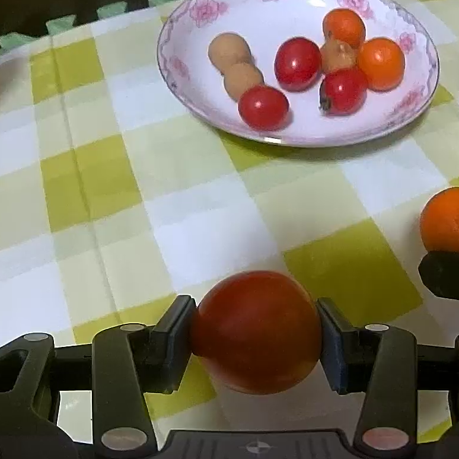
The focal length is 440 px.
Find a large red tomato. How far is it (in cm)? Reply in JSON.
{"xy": [257, 328], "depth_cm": 12.3}
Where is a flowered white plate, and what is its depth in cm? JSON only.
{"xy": [273, 6], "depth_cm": 32.3}
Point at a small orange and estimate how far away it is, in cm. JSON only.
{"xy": [458, 220], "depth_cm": 15.7}
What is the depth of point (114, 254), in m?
0.223
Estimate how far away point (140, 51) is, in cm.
31.3
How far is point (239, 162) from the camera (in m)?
0.258
